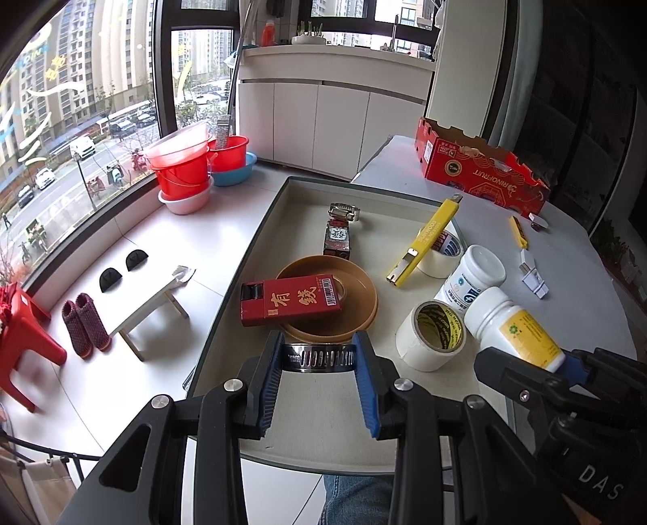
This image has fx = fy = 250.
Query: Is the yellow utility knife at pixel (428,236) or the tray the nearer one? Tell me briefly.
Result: Pretty sure it's the tray.
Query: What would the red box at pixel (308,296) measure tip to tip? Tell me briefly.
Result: Probably 6.6 cm.
